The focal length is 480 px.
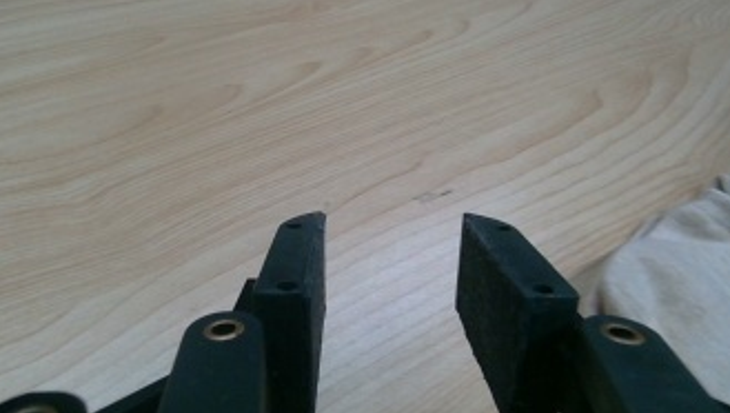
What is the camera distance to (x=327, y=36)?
0.299 metres

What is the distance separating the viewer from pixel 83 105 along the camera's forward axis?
23.2 centimetres

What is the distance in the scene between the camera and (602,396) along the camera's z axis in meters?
0.061

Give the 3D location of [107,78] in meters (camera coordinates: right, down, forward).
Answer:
(-0.134, -0.067, 0.248)

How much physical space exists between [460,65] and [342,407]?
0.216m

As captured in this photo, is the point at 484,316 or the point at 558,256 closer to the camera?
the point at 484,316

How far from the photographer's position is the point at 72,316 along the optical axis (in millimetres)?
159

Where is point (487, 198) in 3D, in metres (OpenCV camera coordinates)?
(0.055, -0.003, 0.221)

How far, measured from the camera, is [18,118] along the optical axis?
22.0 cm

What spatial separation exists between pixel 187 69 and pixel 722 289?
272 millimetres

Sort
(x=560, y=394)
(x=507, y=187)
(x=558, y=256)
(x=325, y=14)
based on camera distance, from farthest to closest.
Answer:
1. (x=325, y=14)
2. (x=507, y=187)
3. (x=558, y=256)
4. (x=560, y=394)

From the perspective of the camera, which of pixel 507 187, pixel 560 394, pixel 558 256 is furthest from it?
pixel 507 187

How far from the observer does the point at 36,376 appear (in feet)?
0.474

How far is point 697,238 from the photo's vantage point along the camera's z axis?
0.217 m

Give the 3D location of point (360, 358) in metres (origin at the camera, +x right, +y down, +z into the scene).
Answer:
(-0.002, 0.052, 0.162)

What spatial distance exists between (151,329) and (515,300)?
0.429 ft

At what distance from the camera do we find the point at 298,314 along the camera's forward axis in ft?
0.246

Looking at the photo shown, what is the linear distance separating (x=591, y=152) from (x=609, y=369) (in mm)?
214

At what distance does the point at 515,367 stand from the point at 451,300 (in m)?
0.107

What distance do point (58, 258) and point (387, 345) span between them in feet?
0.412

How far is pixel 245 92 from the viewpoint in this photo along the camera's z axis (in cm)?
25.3

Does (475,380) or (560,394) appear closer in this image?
(560,394)
